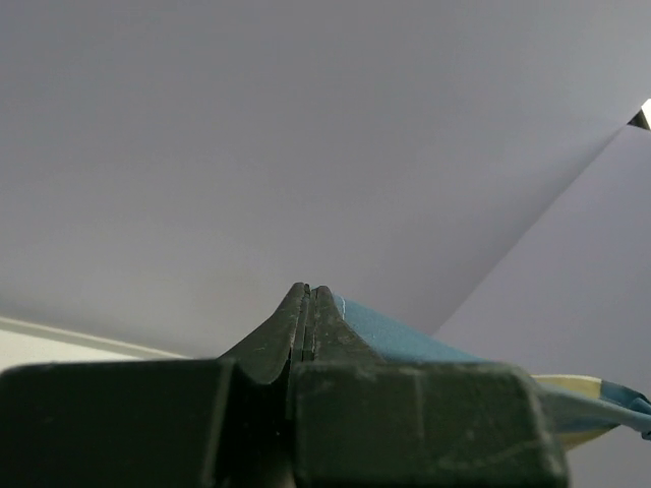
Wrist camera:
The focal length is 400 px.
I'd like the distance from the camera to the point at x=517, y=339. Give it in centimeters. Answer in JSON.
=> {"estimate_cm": 90.5}
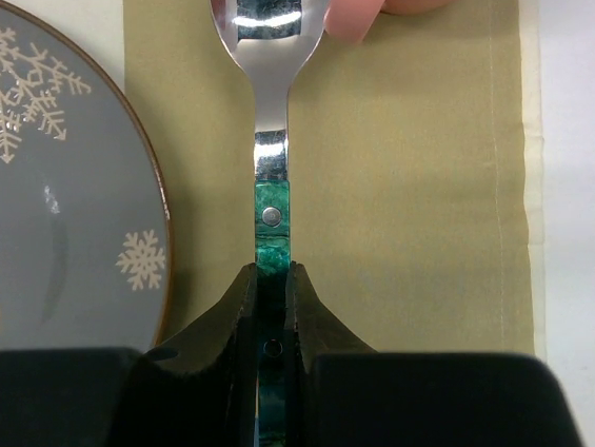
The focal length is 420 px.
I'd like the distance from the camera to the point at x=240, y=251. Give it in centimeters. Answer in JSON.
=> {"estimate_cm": 18.4}
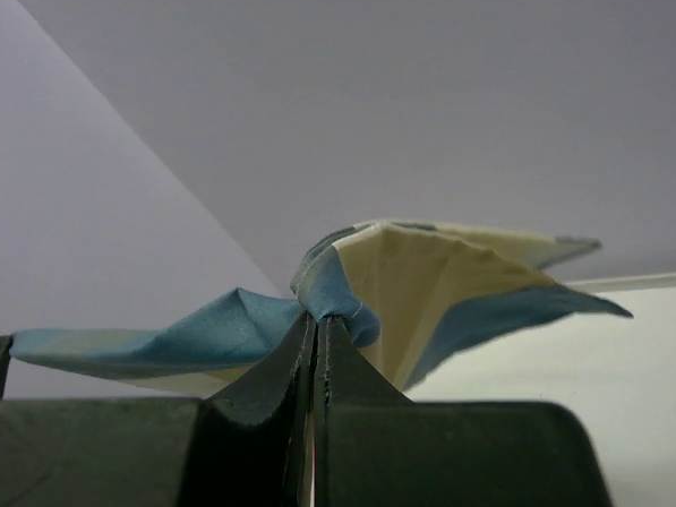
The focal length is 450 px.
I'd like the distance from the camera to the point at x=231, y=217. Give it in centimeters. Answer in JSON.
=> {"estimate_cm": 101.7}
